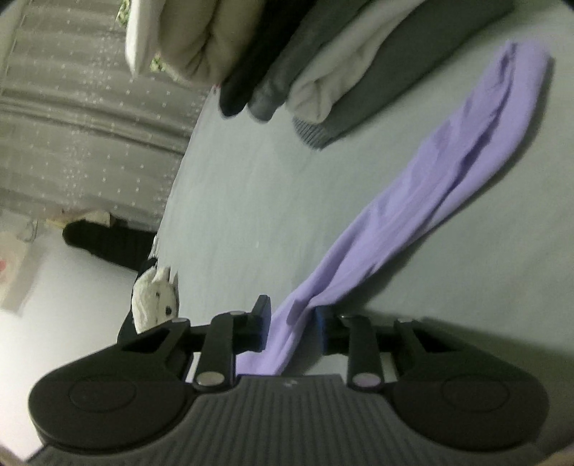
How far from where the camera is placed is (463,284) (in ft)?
0.333

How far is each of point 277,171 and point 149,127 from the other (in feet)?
7.271

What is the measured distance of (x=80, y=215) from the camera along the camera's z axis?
6.900 ft

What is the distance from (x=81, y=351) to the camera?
4.974 ft

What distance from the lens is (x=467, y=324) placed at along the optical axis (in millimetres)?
94

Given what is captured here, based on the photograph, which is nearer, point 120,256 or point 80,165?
point 80,165

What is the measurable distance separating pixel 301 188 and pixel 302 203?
1.5 centimetres

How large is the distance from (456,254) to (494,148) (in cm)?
5.5

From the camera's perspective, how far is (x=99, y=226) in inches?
84.23

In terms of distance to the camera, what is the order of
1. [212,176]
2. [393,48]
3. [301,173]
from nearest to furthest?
1. [393,48]
2. [301,173]
3. [212,176]

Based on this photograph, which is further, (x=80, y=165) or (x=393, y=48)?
(x=80, y=165)

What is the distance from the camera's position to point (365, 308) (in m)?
0.140

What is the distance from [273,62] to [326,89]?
0.040 m

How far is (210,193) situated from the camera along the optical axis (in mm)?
530

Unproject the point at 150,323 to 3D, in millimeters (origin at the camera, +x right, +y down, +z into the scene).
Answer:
(-344, 211, 578)

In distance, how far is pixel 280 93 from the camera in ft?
0.492

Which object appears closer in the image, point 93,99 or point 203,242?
point 203,242

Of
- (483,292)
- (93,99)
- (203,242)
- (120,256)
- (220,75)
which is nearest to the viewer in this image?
(483,292)

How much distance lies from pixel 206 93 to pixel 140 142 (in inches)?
28.06

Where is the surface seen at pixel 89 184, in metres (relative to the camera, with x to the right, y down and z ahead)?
(-1.899, -0.514, 1.997)

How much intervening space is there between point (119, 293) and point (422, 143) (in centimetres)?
267.3

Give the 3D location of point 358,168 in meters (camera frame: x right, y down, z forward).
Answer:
(0.049, -0.050, 0.181)

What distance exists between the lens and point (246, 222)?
1.079ft
